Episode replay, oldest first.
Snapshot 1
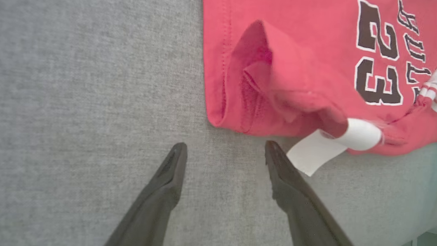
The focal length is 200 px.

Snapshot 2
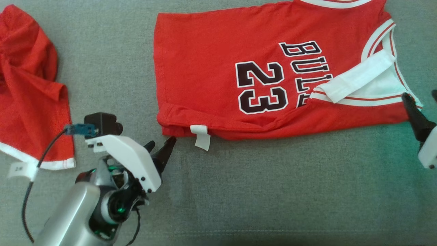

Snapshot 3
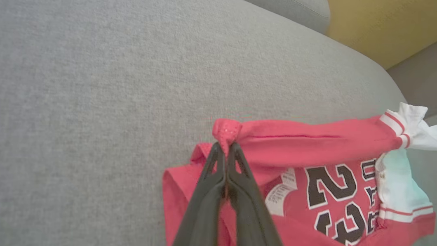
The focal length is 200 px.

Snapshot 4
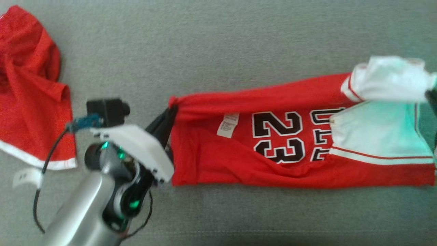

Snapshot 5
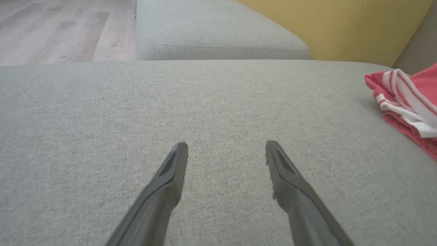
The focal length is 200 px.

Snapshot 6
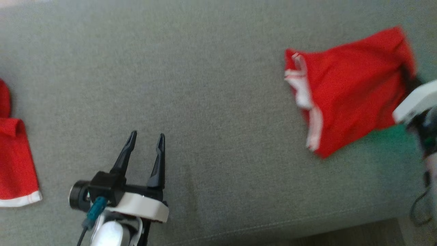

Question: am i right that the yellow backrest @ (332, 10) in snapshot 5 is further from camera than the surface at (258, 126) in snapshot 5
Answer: Yes.

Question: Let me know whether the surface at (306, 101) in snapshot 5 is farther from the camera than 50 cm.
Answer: No.

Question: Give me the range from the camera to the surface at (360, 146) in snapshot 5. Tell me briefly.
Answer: I'd estimate 21.6 cm.

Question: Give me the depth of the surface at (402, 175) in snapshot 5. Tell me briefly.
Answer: It's 19.2 cm away.

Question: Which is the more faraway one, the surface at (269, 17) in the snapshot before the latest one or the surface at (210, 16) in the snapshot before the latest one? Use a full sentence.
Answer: The surface at (269, 17) in the snapshot before the latest one is the farther one.

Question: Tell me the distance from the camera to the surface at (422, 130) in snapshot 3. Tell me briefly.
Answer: The depth is 25.6 cm.

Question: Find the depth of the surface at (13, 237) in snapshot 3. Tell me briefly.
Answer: About 10.5 cm from the camera.

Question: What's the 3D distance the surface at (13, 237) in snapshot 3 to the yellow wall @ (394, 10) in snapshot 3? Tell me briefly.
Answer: Estimated: 83.8 cm.

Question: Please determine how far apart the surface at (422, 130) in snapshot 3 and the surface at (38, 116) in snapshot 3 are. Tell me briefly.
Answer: 41.8 cm or so.

